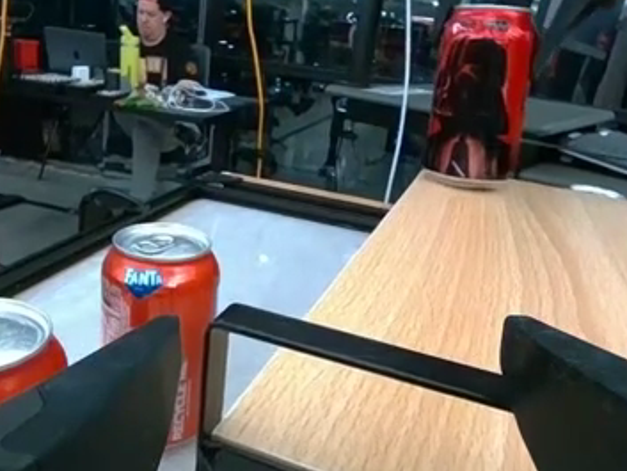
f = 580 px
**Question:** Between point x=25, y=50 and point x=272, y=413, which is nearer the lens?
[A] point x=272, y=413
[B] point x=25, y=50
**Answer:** [A]

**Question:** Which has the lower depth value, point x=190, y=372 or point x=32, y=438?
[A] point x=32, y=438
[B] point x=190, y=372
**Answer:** [A]

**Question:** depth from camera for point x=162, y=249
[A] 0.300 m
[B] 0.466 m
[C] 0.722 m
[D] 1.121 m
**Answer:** [A]

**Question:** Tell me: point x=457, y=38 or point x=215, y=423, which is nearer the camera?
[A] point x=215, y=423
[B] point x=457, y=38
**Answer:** [A]

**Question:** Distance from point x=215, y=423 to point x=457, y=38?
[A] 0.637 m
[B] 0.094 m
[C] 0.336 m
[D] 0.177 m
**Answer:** [C]

